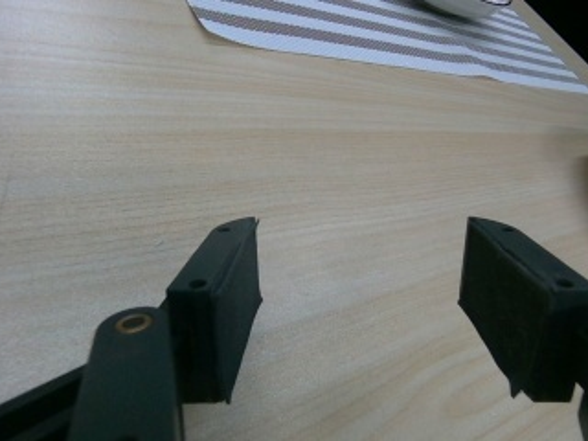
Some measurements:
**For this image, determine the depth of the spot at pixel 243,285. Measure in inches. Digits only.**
3.4

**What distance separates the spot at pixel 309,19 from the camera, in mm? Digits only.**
242

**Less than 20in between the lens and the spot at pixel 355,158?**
Yes

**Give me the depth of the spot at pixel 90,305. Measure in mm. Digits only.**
107

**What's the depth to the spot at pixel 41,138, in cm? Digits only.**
12.9

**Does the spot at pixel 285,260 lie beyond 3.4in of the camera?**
Yes

